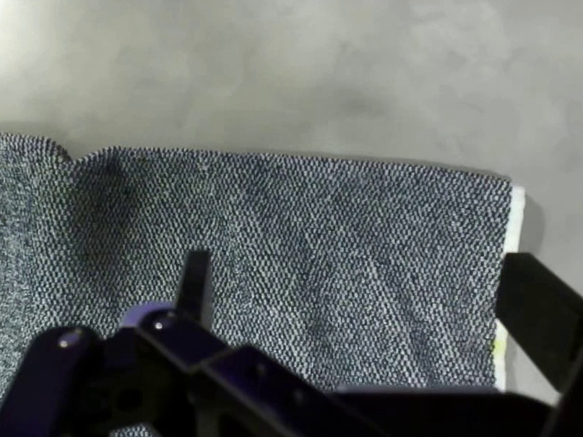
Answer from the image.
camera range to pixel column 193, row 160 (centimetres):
33.8
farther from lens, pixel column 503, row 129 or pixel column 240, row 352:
pixel column 503, row 129
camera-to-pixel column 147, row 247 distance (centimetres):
33.6
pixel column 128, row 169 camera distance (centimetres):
33.7
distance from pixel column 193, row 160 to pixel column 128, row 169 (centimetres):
4.2
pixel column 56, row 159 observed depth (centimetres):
31.0
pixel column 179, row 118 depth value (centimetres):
35.1
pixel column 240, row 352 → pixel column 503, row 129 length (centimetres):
30.3
